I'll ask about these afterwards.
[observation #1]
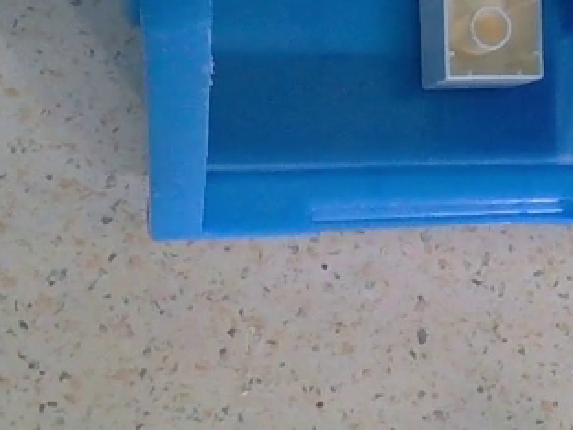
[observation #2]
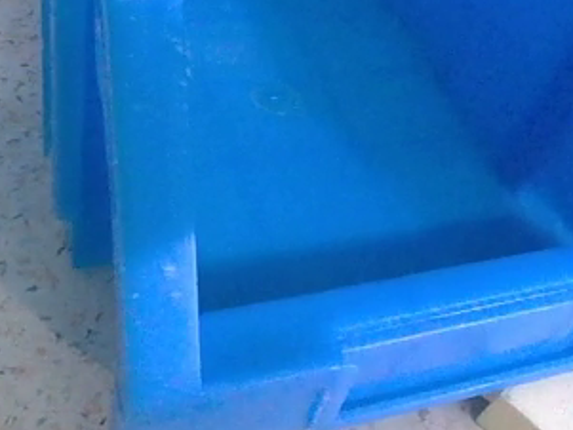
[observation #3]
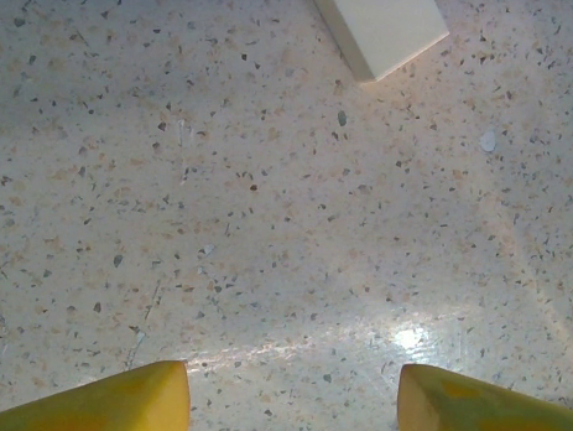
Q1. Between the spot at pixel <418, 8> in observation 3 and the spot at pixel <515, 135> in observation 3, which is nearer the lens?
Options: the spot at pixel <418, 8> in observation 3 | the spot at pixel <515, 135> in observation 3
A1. the spot at pixel <418, 8> in observation 3

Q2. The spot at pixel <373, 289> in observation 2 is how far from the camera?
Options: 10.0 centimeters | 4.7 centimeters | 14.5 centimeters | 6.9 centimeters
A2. 14.5 centimeters

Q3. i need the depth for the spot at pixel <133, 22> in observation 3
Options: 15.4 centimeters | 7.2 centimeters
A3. 15.4 centimeters

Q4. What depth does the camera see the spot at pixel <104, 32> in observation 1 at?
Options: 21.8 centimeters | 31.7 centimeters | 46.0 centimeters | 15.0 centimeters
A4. 21.8 centimeters

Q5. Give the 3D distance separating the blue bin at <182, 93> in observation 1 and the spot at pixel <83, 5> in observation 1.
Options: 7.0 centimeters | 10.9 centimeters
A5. 10.9 centimeters

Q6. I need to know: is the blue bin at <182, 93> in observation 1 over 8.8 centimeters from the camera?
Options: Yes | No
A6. Yes

